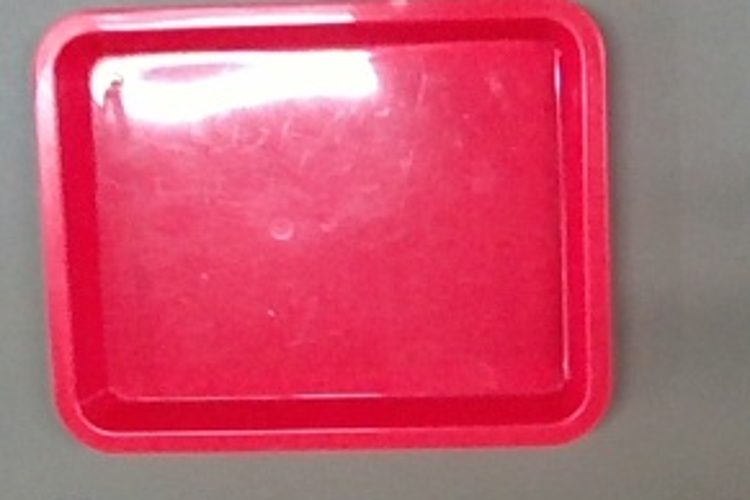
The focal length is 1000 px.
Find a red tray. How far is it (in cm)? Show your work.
Position in the image: (326, 217)
Opposite edges: (45, 232), (606, 217)
Span in the image = sqrt((606 - 45)^2 + (232 - 217)^2) = 561 px
Actual span: about 33.2 cm
Distance from the camera = focal length * actual span / span in the image = 1000 * 33.2 / 561 = 59.2 cm
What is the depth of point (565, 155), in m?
0.60
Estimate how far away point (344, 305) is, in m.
0.62
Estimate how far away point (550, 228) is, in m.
0.61
